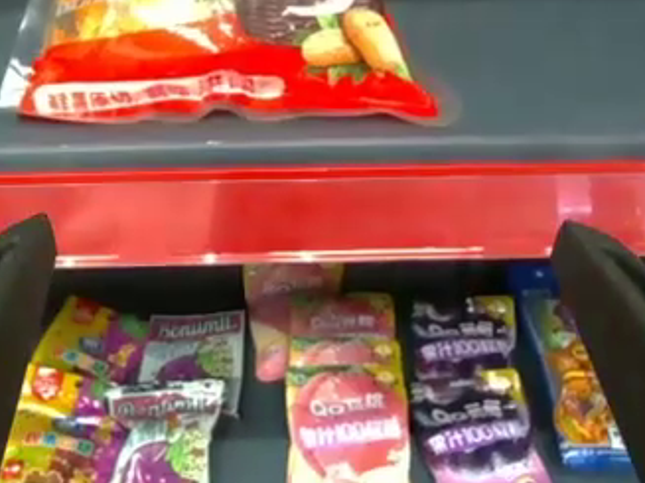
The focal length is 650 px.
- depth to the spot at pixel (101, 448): 58.3 centimeters
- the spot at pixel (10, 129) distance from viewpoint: 26.2 centimeters
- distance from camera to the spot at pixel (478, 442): 61.0 centimeters
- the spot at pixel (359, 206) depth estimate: 26.3 centimeters
